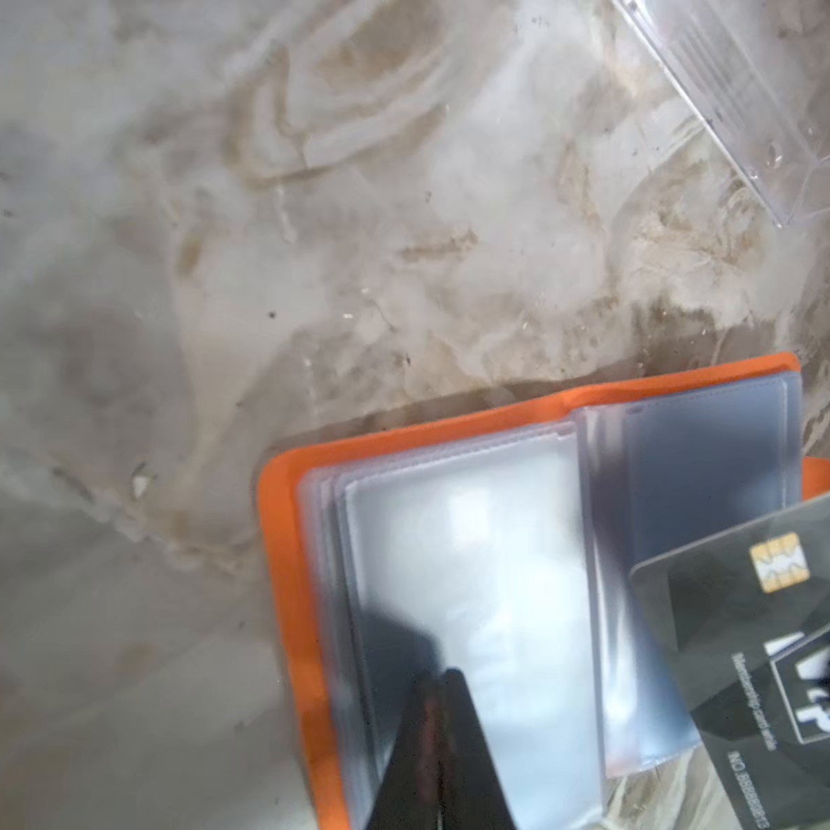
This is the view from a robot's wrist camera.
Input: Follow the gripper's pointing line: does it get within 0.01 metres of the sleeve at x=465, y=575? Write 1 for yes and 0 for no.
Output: 0
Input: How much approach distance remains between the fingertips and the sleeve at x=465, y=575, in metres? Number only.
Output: 0.014
